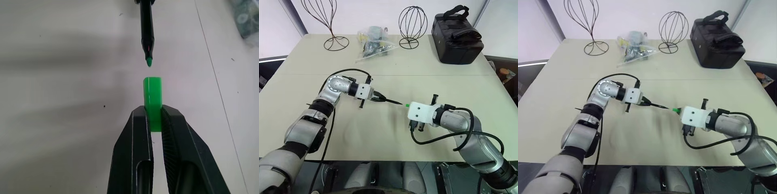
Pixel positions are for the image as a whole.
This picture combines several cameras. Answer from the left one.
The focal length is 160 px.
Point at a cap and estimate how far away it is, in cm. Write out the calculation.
Location: (152, 92)
Edges: (152, 76), (153, 131)
Apparent size = sqrt((153 - 152)^2 + (131 - 76)^2) = 55 px
Physical size: about 3.3 cm
Distance from the camera = focal length * physical size / apparent size = 160 * 3.3 / 55 = 9.6 cm
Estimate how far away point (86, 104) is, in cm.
14.5
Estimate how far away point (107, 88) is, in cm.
16.1
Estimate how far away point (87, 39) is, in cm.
16.4
